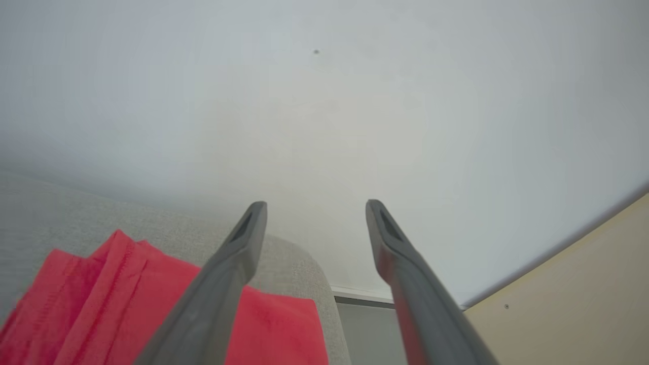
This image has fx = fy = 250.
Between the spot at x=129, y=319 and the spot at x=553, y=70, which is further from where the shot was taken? the spot at x=553, y=70
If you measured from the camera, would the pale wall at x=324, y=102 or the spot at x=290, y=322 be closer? the spot at x=290, y=322
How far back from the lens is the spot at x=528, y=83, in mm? 361mm
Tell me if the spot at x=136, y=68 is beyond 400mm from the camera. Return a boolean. false
